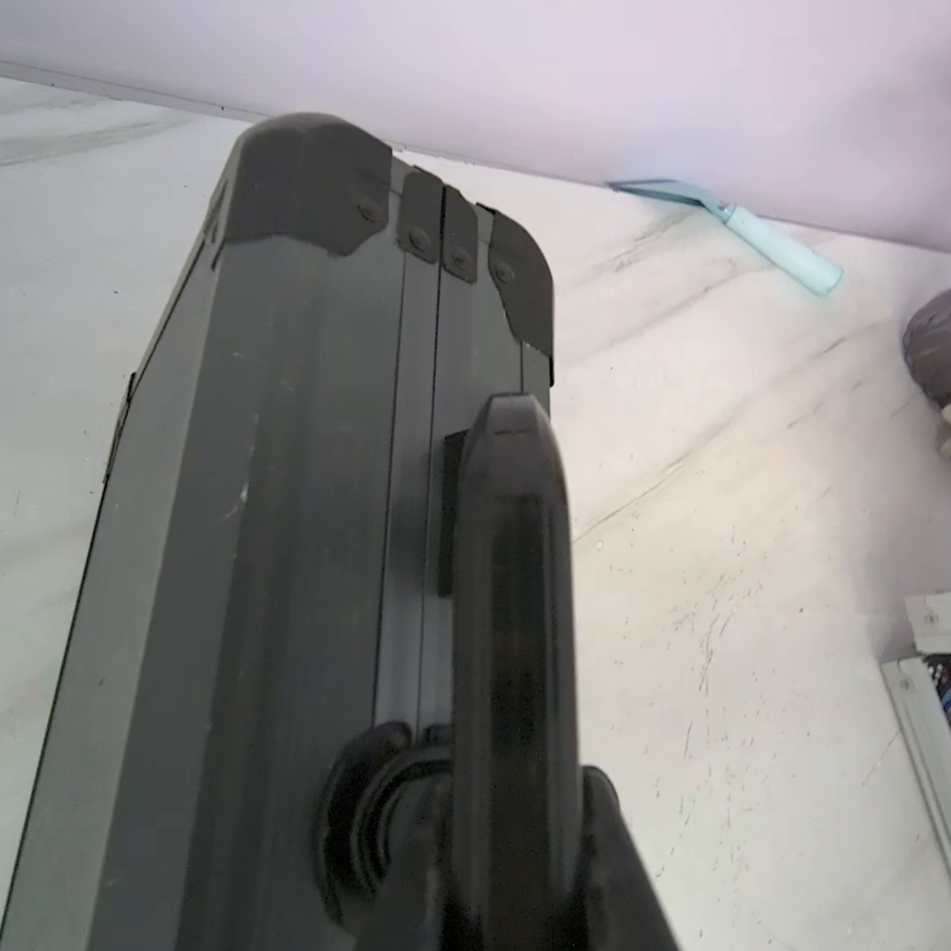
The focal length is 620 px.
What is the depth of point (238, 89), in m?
0.437
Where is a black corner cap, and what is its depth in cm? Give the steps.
Pixel: (308, 165)
Edge pixels: (234, 174), (389, 192)
Apparent size = √((389 − 234)² + (192 − 174)²) = 156 px
Real size ≈ 3.6 cm
Distance = focal length × real size / apparent size = 620 × 3.6 / 156 = 14.3 cm
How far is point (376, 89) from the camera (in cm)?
44.0
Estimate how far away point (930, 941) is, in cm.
35.8
